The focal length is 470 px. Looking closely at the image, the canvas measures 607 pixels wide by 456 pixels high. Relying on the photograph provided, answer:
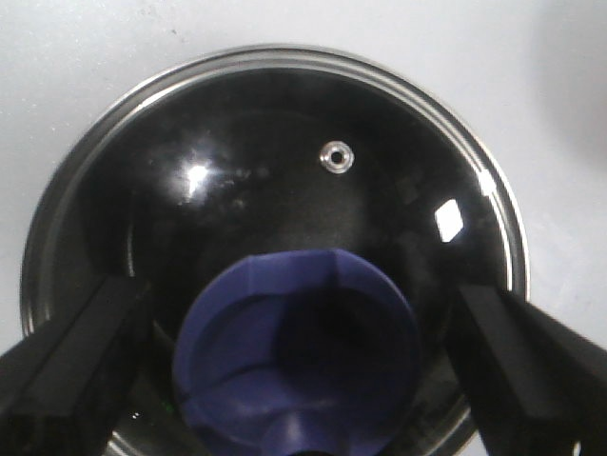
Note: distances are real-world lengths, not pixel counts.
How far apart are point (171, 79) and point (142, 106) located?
13 mm

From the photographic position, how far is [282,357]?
118 millimetres

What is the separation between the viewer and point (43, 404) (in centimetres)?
7.0

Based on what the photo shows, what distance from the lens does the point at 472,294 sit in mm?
101

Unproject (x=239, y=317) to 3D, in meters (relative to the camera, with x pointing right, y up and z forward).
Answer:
(-0.015, -0.022, 0.114)

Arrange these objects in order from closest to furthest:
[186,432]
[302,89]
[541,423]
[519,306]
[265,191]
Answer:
1. [541,423]
2. [519,306]
3. [302,89]
4. [186,432]
5. [265,191]

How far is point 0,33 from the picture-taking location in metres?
0.22

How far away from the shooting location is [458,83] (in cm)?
24.8

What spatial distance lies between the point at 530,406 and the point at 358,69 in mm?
114

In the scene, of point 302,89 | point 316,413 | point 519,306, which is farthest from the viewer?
point 302,89

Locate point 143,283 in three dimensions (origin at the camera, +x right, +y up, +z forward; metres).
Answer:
(-0.035, -0.012, 0.102)

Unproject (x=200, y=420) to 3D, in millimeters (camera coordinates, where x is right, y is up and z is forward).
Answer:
(-25, -46, 115)

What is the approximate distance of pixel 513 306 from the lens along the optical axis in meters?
0.10

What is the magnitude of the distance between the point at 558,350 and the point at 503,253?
0.324 feet

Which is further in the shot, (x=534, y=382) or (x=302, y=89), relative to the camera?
(x=302, y=89)

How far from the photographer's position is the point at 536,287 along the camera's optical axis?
0.27 m

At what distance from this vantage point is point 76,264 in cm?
17.2

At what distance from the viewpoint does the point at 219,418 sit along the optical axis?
0.12 metres

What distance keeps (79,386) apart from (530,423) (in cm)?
7.0

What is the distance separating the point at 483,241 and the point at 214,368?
115 mm

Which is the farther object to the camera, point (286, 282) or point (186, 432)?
point (186, 432)

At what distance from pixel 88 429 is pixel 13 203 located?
0.20 m
